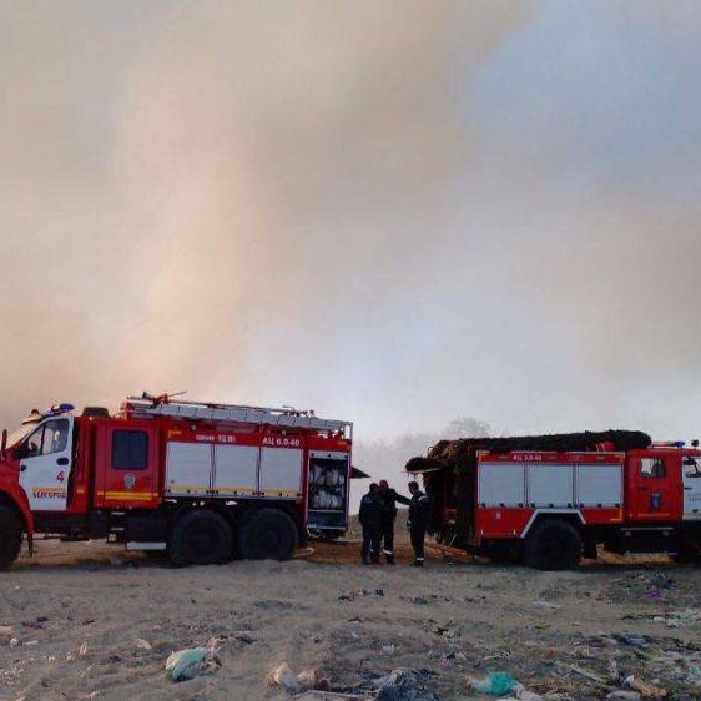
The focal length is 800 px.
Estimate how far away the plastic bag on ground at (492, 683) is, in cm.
661.7
